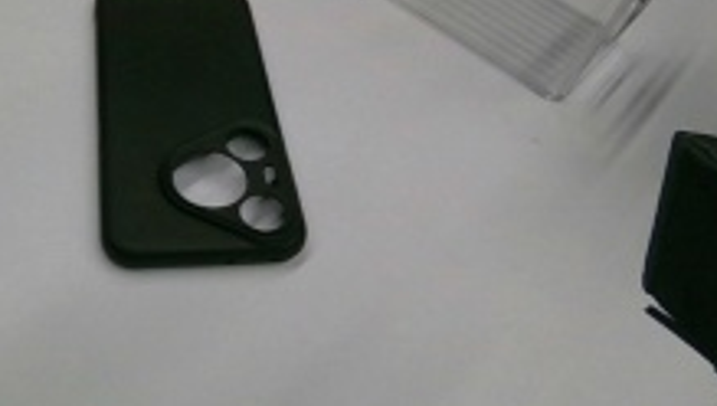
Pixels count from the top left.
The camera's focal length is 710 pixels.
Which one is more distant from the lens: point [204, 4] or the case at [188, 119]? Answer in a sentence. As for point [204, 4] and the case at [188, 119], the farther away is point [204, 4].
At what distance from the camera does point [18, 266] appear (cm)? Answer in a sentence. In this image, the depth of point [18, 266] is roughly 24.0 cm.
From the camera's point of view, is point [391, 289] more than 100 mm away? Yep
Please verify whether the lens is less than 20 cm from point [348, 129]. Nope
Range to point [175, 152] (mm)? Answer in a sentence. In this image, the depth of point [175, 152] is roughly 276 mm.
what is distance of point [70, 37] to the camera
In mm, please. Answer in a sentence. Point [70, 37] is at a depth of 319 mm.
